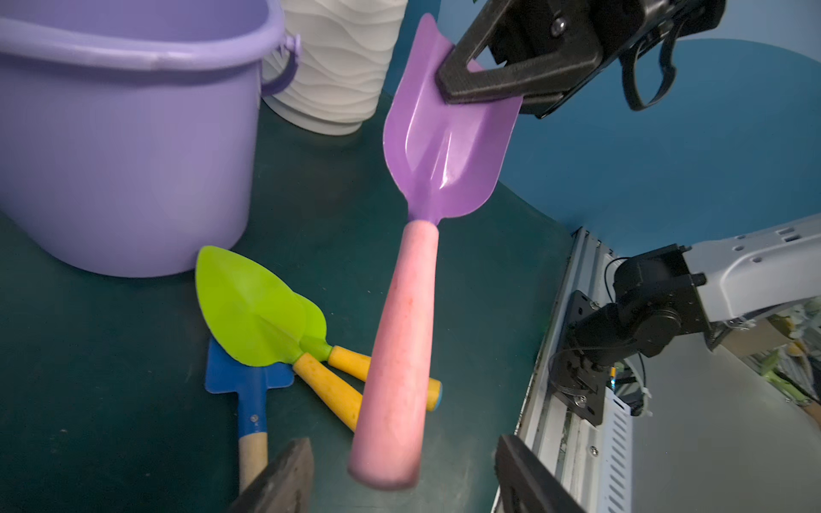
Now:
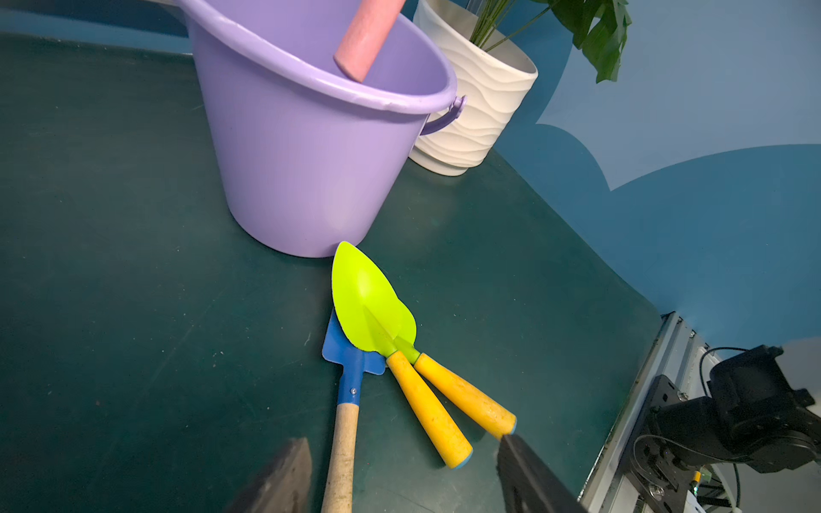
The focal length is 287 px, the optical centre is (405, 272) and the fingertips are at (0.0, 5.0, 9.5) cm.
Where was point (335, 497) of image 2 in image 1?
out of view
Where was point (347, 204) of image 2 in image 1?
[189, 202]
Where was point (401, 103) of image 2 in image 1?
[180, 56]
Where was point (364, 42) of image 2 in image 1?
out of view
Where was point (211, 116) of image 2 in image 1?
out of view
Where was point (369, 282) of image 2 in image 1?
[254, 285]
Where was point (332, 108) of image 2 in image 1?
[69, 78]
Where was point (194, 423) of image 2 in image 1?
out of view
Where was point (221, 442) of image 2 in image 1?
out of view
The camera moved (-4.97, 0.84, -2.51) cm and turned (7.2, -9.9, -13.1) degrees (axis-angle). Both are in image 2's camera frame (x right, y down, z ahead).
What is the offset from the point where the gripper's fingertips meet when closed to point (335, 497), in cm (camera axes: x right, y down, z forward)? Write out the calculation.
Same point in image 1: out of view, so can't triangulate
Depth by eye ≈ 18.9 cm
Right of the camera ≈ -4.7 cm
Down from the camera ≈ 13.8 cm
From the fingertips = (right, down, depth) − fingertips = (-4.7, 13.8, 18.9) − (0.0, 5.0, 9.5) = (-4.7, 8.8, 9.4) cm
Between the fingers? no
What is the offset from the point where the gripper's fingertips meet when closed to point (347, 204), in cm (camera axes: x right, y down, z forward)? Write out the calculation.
Same point in image 1: (189, 202)
Lens distortion: small
Without the rotation = (189, 202) rotated by (-7.2, 9.9, 13.1) degrees = (277, 208)
Shift in x = 277 − 347 = -70 px
Pixels from centre = 277 − 405 = -128 px
Depth = (focal length × move right − pixels from centre × move ahead) ÷ shift = (287 × (-4.97) − (-128) × (-2.51)) ÷ (-70) = (-1426.39 − 321.28) ÷ (-70) = -1747.67 ÷ (-70) = 25.0 cm
Right of the camera ≈ -5.1 cm
Down from the camera ≈ -5.5 cm
From the fingertips = (right, down, depth) − fingertips = (-5.1, -5.5, 25.0) − (0.0, 5.0, 9.5) = (-5.1, -10.5, 15.5) cm
Between the fingers? no
